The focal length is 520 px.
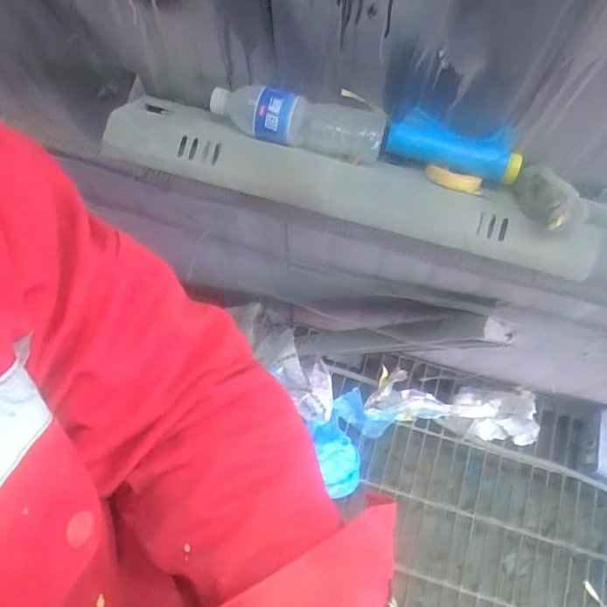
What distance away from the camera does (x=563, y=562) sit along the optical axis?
1.383m

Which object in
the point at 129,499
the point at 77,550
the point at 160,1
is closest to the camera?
the point at 77,550

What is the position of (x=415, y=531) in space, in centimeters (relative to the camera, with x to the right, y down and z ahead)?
(33.4, 67.8, 154.5)

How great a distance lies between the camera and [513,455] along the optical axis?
1393 millimetres

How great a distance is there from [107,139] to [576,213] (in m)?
0.575

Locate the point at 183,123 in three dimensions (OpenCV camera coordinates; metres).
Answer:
(-0.160, -0.239, 0.691)

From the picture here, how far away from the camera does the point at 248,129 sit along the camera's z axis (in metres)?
0.672

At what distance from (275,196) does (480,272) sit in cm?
38.7

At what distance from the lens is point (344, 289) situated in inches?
43.59

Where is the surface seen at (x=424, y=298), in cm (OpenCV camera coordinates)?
(24.0, -1.0, 102.9)

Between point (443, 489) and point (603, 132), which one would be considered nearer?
point (603, 132)

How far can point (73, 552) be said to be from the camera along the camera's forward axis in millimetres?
231

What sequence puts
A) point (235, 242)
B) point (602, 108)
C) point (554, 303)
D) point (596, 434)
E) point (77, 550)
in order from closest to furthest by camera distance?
1. point (77, 550)
2. point (602, 108)
3. point (554, 303)
4. point (235, 242)
5. point (596, 434)

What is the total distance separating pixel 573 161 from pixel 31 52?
74.8 centimetres

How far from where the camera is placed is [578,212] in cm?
56.2

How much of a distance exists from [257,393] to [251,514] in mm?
76

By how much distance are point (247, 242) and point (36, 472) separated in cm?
88.5

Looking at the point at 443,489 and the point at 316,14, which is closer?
the point at 316,14

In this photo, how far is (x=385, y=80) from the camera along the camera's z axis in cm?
66.4

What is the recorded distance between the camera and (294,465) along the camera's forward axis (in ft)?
1.057

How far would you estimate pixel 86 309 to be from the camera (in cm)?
26.3

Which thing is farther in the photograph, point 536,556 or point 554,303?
point 536,556

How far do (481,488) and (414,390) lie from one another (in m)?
0.414
